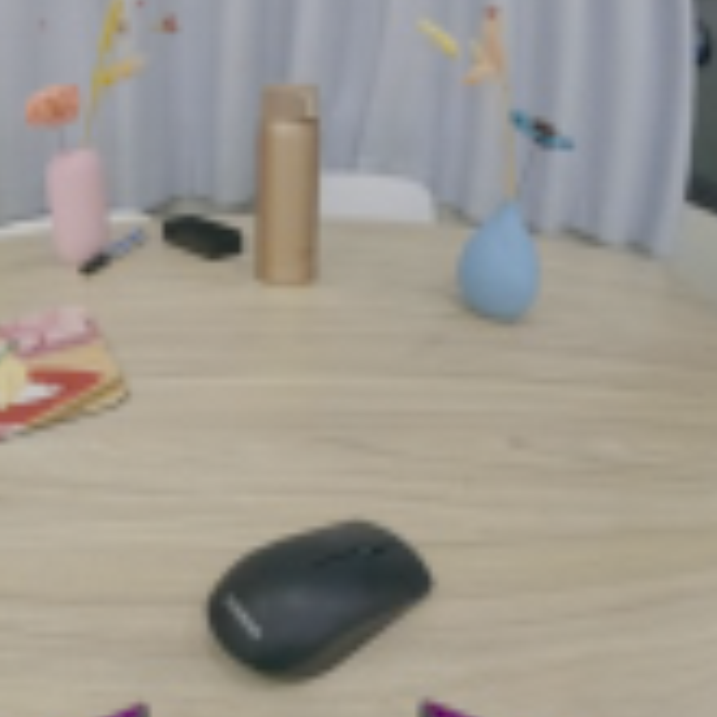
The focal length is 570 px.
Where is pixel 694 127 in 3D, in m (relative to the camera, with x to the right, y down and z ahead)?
(1.025, -0.779, 1.387)

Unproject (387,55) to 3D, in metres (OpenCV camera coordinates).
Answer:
(0.083, -0.670, 1.108)

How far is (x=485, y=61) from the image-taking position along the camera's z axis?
43.7cm

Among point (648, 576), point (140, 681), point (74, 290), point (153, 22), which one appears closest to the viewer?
point (140, 681)

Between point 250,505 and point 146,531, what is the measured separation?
60 mm

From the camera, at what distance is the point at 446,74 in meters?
1.18

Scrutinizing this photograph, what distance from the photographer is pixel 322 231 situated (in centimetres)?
81.9

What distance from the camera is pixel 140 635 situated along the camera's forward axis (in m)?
0.22

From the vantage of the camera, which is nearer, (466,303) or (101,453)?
(101,453)

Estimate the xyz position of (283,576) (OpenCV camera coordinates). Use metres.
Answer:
(-0.031, 0.090, 0.224)

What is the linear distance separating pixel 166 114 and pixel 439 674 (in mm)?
1197

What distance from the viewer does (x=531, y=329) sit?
23.15 inches

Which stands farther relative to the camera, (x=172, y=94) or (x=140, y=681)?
(x=172, y=94)

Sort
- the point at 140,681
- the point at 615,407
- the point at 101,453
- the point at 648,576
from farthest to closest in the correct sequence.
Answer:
the point at 615,407 > the point at 101,453 > the point at 648,576 > the point at 140,681

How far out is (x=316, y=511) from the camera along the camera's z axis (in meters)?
0.31

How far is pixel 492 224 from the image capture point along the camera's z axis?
0.55 metres

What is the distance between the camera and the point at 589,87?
1.21 meters

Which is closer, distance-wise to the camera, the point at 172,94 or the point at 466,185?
the point at 172,94

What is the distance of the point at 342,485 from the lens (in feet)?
1.08

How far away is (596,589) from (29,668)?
293 millimetres

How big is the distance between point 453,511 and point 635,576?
4.71 inches

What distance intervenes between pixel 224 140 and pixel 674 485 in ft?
3.33

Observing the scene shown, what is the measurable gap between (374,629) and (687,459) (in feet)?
1.08
